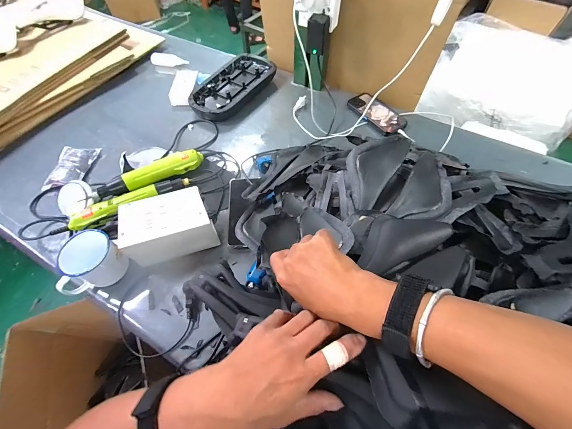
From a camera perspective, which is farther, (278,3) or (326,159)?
(278,3)

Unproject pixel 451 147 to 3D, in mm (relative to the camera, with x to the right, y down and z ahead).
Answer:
(477, -193, 763)

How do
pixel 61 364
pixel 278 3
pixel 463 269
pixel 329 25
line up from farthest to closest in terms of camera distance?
pixel 61 364 → pixel 278 3 → pixel 329 25 → pixel 463 269

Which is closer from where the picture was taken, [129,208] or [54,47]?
[129,208]

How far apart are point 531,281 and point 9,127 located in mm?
1181

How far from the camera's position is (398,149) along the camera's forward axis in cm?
43.9

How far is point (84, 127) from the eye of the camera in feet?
2.709

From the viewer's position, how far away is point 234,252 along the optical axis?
0.543 meters

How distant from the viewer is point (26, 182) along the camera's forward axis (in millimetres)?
741

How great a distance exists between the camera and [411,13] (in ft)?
1.941

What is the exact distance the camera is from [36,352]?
794 millimetres

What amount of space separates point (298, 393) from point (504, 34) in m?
2.489

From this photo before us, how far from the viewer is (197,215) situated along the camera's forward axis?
48.5 centimetres

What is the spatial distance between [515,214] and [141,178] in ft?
2.348

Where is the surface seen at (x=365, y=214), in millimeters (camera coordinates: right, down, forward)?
(124, 0, 413)

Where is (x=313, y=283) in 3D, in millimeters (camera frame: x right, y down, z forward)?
(27, 67, 258)

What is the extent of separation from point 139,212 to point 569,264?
2.102 ft

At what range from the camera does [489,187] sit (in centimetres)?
43.4

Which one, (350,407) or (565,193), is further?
(565,193)

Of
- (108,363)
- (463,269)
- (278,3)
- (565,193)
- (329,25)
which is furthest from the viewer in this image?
(108,363)

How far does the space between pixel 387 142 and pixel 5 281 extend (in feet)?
6.350

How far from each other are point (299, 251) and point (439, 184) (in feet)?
0.946

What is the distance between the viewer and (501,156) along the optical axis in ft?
2.354
